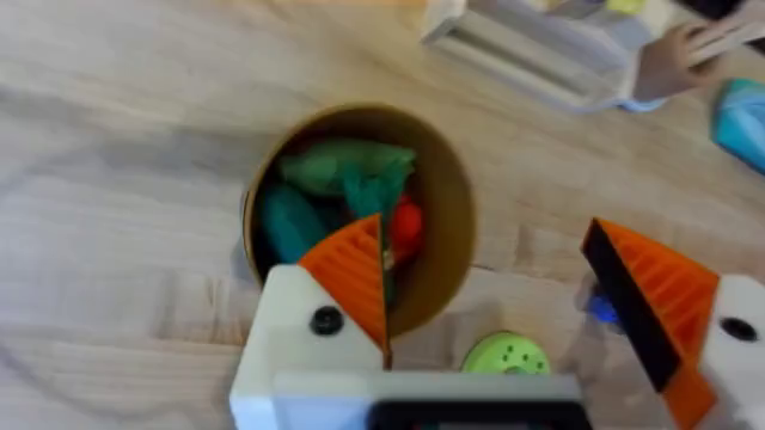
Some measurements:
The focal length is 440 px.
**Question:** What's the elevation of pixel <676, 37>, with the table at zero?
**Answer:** ~6 centimetres.

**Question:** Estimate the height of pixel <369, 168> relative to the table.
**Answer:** ~8 centimetres.

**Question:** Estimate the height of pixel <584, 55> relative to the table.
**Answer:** ~4 centimetres.

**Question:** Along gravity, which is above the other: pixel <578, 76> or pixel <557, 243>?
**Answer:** Pixel <578, 76>.

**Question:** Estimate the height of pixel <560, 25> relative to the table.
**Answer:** ~5 centimetres.

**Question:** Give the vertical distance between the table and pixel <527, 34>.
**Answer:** ~3 centimetres.

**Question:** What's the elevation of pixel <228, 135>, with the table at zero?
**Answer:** ~0 centimetres.

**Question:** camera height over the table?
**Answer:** ~33 centimetres.

